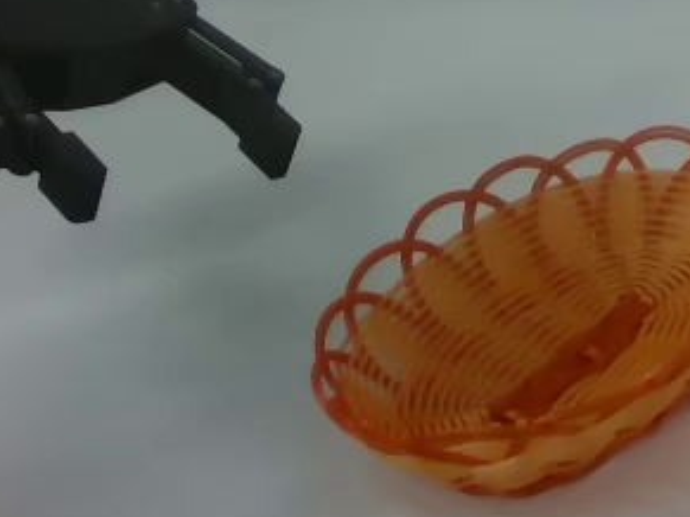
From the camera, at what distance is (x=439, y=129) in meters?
0.641

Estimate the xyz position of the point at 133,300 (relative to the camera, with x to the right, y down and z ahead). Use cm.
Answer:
(-8.3, 1.6, 57.1)

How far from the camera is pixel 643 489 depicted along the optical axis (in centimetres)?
40.9

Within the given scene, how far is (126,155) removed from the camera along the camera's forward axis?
692 mm

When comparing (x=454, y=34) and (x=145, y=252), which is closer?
(x=145, y=252)

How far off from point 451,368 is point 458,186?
0.140 m

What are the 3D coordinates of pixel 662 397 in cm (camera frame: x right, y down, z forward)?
(9.1, 4.0, 40.9)

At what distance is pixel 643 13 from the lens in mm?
700

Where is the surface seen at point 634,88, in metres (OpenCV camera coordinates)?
(0.128, -0.075, 0.631)

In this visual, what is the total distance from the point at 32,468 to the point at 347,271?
139 mm

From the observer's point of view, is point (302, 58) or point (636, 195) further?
point (302, 58)

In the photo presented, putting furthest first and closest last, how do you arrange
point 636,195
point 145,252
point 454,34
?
point 454,34
point 145,252
point 636,195

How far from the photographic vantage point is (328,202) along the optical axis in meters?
0.605

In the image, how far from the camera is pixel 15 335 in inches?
22.35

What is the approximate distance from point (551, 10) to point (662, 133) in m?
0.193

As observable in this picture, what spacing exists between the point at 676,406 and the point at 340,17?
0.406m

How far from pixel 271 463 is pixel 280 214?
6.58 inches

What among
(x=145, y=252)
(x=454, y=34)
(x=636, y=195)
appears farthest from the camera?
(x=454, y=34)

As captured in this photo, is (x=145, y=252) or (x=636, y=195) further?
(x=145, y=252)

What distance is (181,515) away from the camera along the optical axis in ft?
1.467

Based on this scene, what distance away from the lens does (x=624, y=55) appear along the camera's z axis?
0.662 metres

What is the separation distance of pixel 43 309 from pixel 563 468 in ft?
0.826

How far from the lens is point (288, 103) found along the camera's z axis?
703mm
